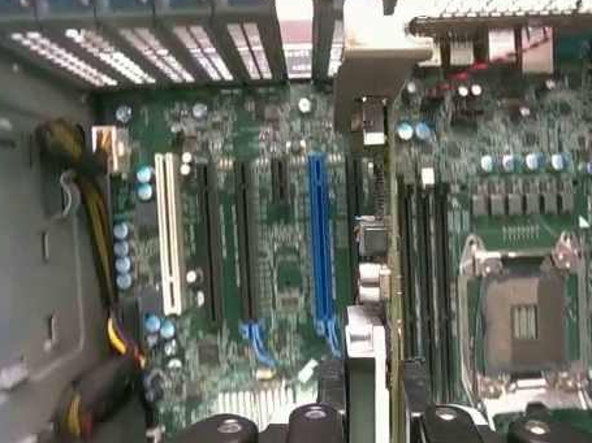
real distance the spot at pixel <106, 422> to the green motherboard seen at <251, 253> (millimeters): 108
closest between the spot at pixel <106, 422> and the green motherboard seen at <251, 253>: spot at pixel <106, 422>
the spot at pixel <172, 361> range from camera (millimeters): 298
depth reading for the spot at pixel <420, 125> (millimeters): 280
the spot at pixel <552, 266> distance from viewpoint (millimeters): 286
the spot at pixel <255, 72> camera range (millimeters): 268
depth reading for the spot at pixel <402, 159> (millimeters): 289
